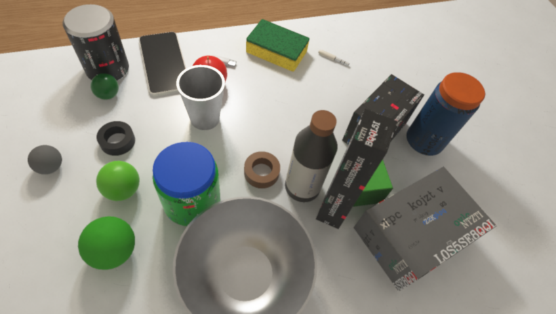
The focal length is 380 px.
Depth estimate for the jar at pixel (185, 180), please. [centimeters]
~46.5 centimetres
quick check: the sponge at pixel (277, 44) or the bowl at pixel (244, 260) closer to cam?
The bowl
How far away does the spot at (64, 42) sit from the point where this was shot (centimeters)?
~152.6 centimetres
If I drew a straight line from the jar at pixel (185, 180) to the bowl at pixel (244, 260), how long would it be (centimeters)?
~14.2 centimetres
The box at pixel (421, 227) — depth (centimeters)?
~50.3 centimetres
